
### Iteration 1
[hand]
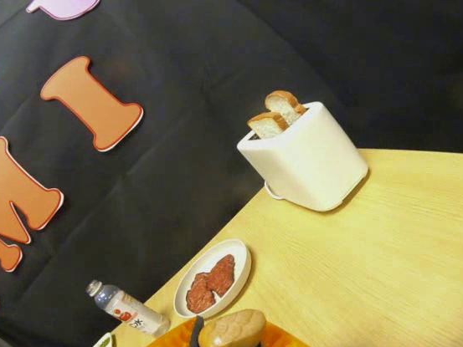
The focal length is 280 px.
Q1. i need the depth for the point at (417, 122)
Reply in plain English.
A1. From the lens, the point at (417, 122) is about 24.1in away.

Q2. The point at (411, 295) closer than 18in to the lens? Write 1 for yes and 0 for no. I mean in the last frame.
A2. 1


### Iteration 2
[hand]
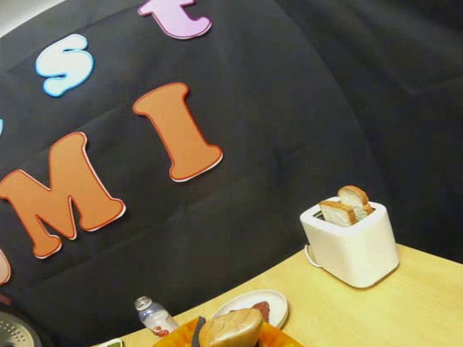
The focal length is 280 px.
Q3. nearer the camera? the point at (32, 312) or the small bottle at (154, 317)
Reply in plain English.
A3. Of the point at (32, 312) and the small bottle at (154, 317), the camera is closer to the small bottle at (154, 317).

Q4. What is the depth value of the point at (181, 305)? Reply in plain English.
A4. From the viewpoint of this photo, the point at (181, 305) is 29.2in away.

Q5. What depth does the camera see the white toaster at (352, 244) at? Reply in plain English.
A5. From the lens, the white toaster at (352, 244) is about 17.1in away.

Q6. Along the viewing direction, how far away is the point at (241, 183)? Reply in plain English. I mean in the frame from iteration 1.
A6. The point at (241, 183) is at a depth of 29.4in.

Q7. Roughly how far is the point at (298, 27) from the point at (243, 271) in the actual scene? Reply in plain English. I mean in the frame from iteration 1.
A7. Straight-line distance, the point at (298, 27) to the point at (243, 271): 28.4in.

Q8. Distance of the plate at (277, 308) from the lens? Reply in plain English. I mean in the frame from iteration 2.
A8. The camera depth at the plate at (277, 308) is 20.3in.

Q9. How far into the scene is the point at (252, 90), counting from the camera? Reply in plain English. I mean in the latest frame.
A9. The point at (252, 90) is at a depth of 30.7in.

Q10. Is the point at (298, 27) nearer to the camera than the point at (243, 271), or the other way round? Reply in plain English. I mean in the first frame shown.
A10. Of the point at (243, 271) and the point at (298, 27), the lower depth value goes to the point at (243, 271).

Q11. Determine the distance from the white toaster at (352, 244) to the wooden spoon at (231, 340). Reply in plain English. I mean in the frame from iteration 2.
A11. Going straight from the white toaster at (352, 244) to the wooden spoon at (231, 340) covers 16.2in.

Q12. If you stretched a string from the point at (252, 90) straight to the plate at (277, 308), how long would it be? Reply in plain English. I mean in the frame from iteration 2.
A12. In the real scene, the point at (252, 90) and the plate at (277, 308) are separated by 26.6in, point to point.

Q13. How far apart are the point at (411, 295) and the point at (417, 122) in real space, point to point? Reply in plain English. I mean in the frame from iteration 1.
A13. The point at (411, 295) and the point at (417, 122) sit about 24.5in from each other.

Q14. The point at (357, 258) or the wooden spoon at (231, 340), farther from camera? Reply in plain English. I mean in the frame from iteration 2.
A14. Depth comparison of the point at (357, 258) and the wooden spoon at (231, 340): the farther is the point at (357, 258).

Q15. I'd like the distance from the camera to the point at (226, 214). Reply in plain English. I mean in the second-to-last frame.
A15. The distance from the camera to the point at (226, 214) comes out to 29.3in.

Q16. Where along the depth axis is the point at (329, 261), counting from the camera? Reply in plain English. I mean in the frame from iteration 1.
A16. In camera coordinates, the point at (329, 261) has a depth of 12.9in.

